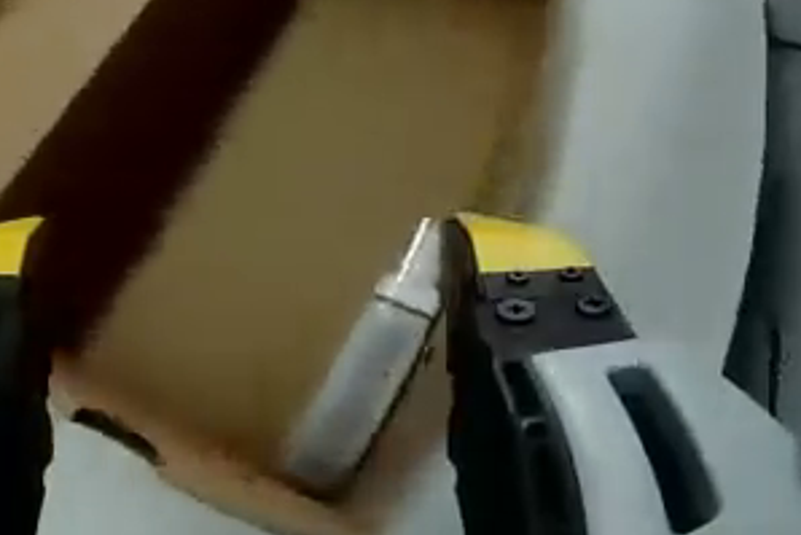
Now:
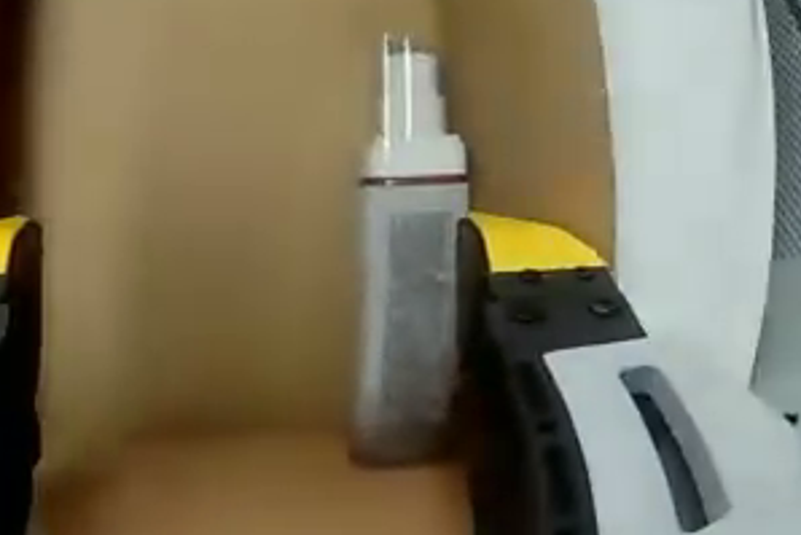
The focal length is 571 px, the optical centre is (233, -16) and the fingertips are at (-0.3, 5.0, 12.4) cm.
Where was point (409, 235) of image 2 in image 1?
[385, 337]
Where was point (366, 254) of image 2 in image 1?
[354, 339]
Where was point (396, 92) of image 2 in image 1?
[417, 253]
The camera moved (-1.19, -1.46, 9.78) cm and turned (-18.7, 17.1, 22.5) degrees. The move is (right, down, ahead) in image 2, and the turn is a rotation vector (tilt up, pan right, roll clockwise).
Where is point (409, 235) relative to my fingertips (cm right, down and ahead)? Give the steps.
Match in image 1: (385, 337)
Lens distortion: too large to triangulate
Depth by eye ≈ 12.9 cm
Right of the camera ≈ 4.4 cm
Down from the camera ≈ 6.3 cm
Offset = (right, down, depth) - fingertips = (4.4, 6.3, 12.9) - (-0.3, 5.0, 12.4) = (4.7, 1.3, 0.5) cm
Between the fingers? maybe
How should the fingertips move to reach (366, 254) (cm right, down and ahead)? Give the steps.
Match in image 1: (354, 339)
Lens distortion: too large to triangulate
Depth by eye ≈ 13.2 cm
Right of the camera ≈ 3.4 cm
Down from the camera ≈ 6.9 cm
Offset = (right, down, depth) - fingertips = (3.4, 6.9, 13.2) - (-0.3, 5.0, 12.4) = (3.7, 1.9, 0.8) cm
Between the fingers? no
